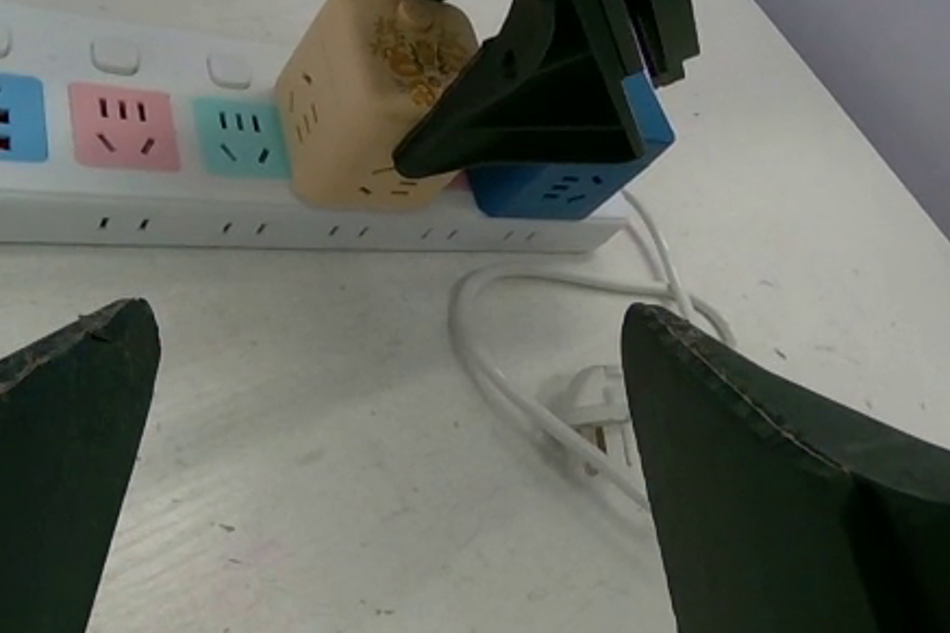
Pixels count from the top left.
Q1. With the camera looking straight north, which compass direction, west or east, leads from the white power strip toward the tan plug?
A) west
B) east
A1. B

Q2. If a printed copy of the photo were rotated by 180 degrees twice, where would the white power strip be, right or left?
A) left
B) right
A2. A

